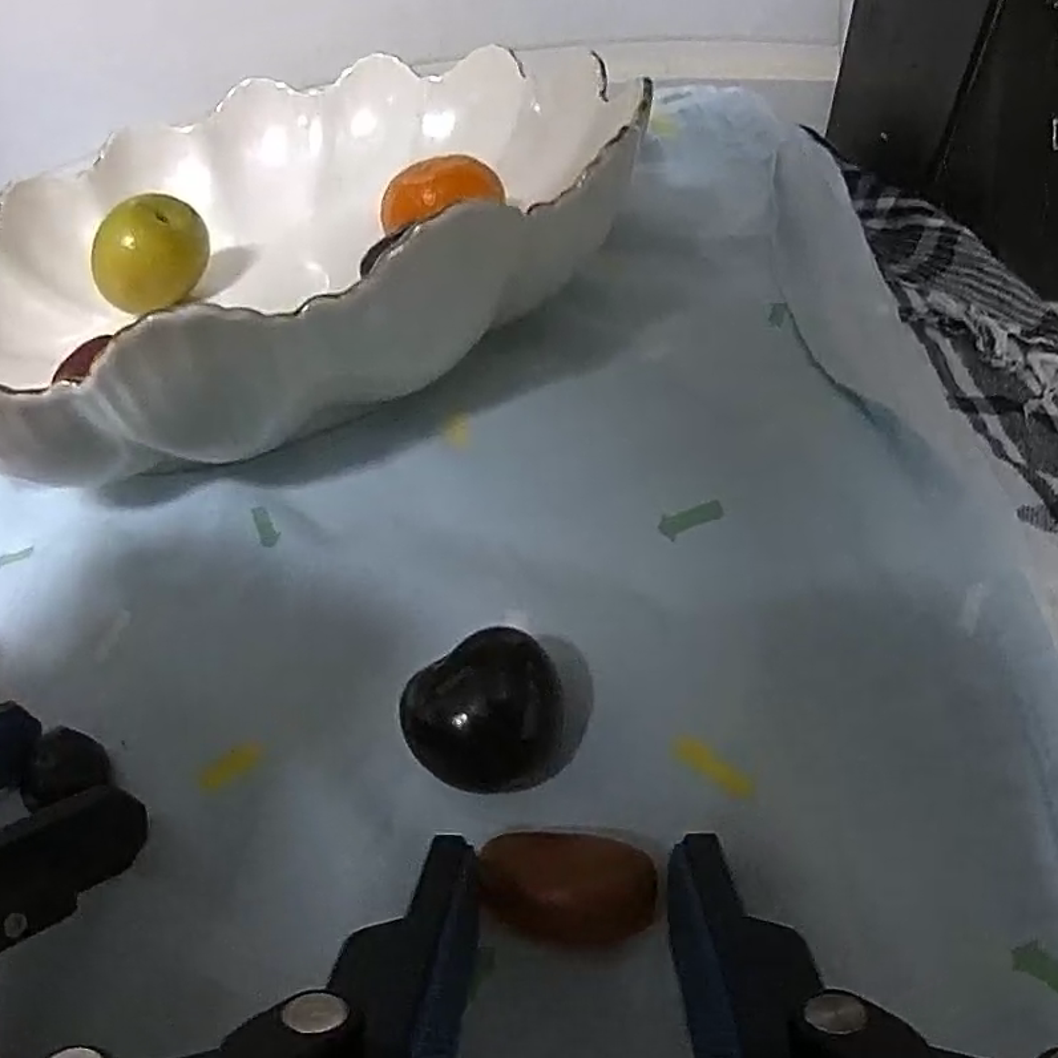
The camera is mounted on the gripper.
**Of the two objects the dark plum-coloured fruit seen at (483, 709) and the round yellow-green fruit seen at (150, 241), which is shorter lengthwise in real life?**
the dark plum-coloured fruit

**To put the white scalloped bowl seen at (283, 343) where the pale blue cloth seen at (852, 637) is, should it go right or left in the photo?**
right

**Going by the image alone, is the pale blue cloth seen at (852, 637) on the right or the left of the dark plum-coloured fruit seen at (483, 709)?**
right

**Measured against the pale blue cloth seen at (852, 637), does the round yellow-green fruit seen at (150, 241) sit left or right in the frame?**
left

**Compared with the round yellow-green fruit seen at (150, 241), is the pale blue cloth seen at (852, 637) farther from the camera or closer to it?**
closer

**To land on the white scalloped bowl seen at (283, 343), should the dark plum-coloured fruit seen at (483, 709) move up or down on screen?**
up

